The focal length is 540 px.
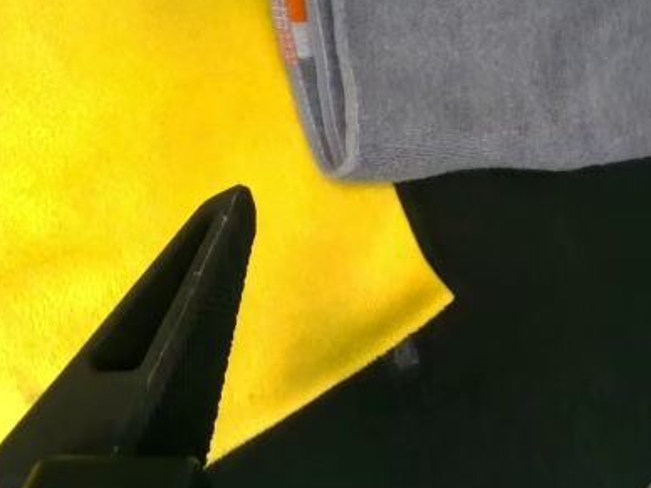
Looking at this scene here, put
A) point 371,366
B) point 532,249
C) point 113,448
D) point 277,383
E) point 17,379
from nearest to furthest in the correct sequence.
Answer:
point 113,448 < point 17,379 < point 277,383 < point 371,366 < point 532,249

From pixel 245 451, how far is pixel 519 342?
15.8 cm

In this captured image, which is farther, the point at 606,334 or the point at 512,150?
the point at 606,334

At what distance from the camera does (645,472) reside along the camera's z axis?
32.5 centimetres

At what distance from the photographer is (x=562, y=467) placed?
0.305 metres

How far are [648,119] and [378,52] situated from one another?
0.607 ft

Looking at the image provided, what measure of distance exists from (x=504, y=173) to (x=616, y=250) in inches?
3.78

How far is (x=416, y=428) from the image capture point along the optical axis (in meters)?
0.275

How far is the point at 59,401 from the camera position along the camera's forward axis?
0.265 feet

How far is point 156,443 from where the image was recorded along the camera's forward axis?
8.1cm

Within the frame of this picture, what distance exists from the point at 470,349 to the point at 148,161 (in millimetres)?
184

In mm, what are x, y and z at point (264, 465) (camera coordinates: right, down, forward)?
(-28, 102, 251)

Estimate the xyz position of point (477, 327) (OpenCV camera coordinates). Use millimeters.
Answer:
(83, 46, 287)

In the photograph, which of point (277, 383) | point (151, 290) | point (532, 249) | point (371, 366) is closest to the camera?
point (151, 290)

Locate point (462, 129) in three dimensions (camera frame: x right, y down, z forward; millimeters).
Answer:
(70, -58, 270)

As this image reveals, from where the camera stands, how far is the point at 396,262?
0.864 feet

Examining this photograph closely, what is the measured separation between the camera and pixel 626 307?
0.321 meters

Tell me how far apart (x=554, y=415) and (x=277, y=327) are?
17.8cm

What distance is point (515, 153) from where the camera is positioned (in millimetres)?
282

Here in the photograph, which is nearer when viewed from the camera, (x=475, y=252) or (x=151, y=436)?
(x=151, y=436)

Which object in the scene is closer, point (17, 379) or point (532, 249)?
point (17, 379)

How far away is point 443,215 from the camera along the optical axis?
0.282 m

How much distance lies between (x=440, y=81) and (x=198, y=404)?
0.214m
